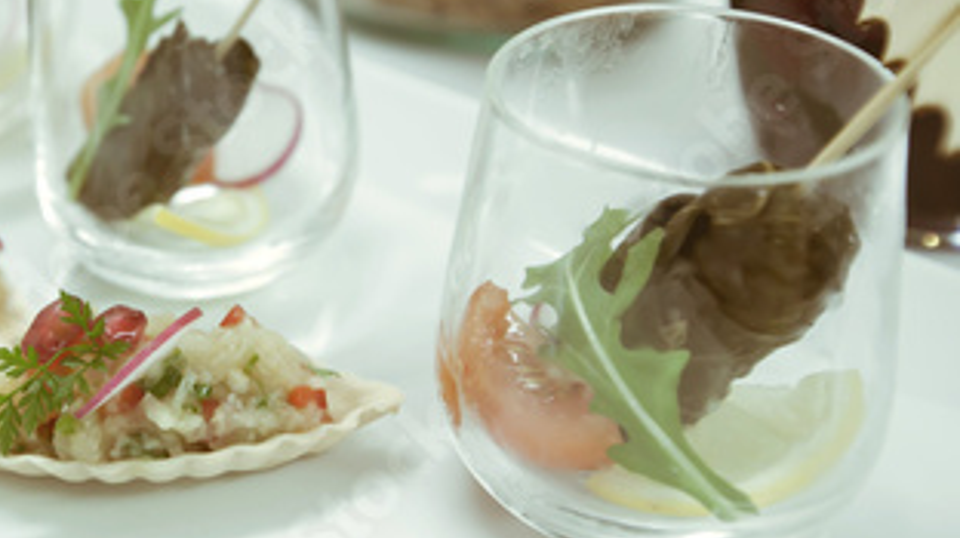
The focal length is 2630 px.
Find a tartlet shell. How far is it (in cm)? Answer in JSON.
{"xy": [189, 465], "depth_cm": 41.7}
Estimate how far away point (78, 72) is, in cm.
47.8
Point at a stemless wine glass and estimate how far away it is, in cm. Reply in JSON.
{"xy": [672, 284], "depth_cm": 37.7}
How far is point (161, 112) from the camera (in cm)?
46.2
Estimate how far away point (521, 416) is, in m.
0.394
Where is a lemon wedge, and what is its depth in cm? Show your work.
Position in the image: (758, 444)
Edges: (607, 499), (863, 401)
Size in pixels = √((863 - 607)² + (499 - 401)²) = 274 px
True size ≈ 4.1 cm
Depth = focal length × true size / size in pixels = 2630 × 4.1 / 274 = 39.4 cm
